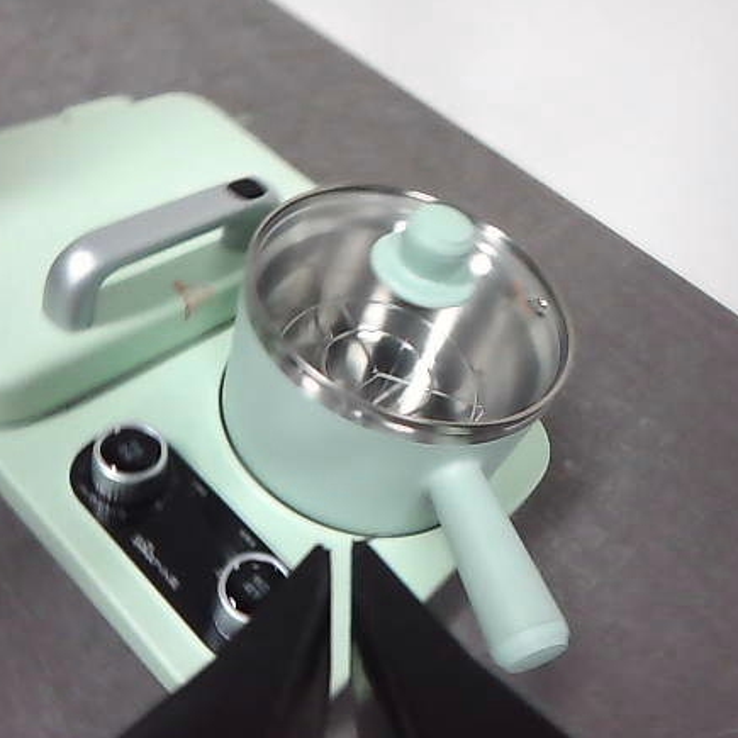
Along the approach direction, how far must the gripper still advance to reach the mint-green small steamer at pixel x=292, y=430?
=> 19.9 centimetres.
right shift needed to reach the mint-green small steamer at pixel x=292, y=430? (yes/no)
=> No.
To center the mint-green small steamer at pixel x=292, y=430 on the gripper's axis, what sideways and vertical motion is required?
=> 2.0 centimetres to the left; 6.6 centimetres down.
